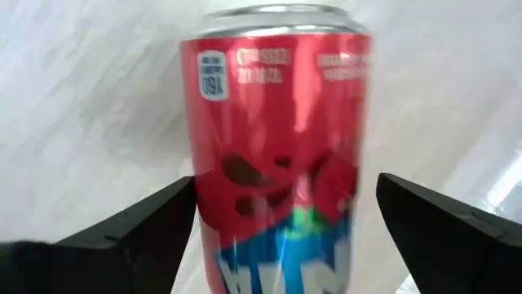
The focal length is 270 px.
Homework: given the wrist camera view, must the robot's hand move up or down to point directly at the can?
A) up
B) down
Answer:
A
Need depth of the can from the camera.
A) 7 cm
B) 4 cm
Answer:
A
